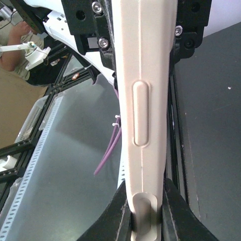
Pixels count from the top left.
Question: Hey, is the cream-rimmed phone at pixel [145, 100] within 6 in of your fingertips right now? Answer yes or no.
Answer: Yes

